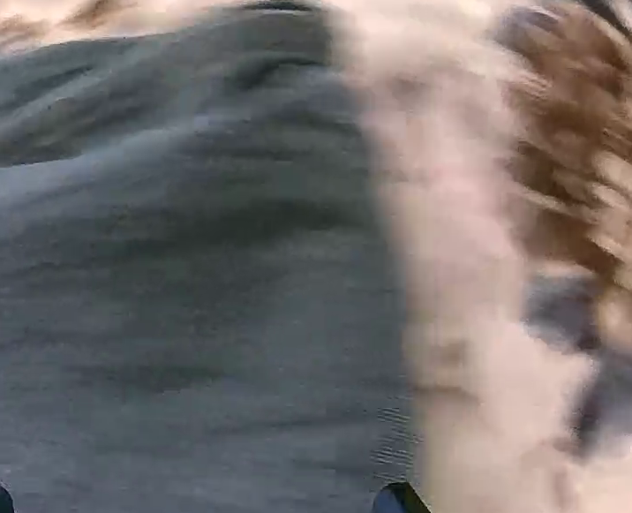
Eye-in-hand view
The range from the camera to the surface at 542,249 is 23 cm.
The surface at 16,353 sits 18 cm from the camera.
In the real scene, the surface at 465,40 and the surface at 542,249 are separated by 10 cm, point to point.
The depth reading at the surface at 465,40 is 25 cm.
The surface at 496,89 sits 24 cm from the camera.
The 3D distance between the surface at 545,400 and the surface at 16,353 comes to 22 cm.
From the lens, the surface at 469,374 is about 22 cm away.
